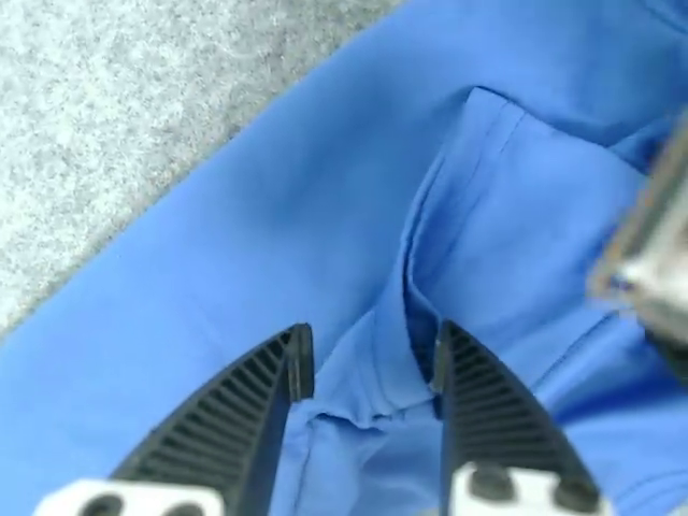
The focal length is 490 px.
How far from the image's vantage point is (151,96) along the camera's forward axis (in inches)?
6.17

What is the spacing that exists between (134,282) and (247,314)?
0.037m

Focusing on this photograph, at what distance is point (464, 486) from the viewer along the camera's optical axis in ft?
0.242

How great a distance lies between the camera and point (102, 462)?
16.4 cm

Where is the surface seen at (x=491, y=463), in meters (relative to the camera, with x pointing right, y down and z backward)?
(0.025, 0.034, -0.080)

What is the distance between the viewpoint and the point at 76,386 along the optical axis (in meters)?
0.160

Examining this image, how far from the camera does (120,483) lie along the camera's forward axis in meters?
0.076

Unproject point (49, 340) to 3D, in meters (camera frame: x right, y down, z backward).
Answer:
(-0.092, 0.028, -0.159)

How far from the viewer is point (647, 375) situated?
0.133 m

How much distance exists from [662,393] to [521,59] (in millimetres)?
96

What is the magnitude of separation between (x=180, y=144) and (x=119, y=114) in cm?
2.1

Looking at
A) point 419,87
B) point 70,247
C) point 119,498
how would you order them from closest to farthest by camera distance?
1. point 119,498
2. point 419,87
3. point 70,247

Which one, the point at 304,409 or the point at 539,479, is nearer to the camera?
the point at 539,479

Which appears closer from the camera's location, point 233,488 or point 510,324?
point 233,488

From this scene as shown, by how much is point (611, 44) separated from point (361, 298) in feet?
0.292

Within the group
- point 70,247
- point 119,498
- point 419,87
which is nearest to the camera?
point 119,498

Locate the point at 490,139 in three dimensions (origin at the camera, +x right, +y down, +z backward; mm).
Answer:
(40, -29, -126)

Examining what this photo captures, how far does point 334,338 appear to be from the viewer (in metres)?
0.144

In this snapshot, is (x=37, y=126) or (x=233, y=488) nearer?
(x=233, y=488)

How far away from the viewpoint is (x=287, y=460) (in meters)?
0.152

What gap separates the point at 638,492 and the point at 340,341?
101 millimetres

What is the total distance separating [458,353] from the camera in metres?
0.108

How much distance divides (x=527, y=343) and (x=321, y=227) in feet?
0.212
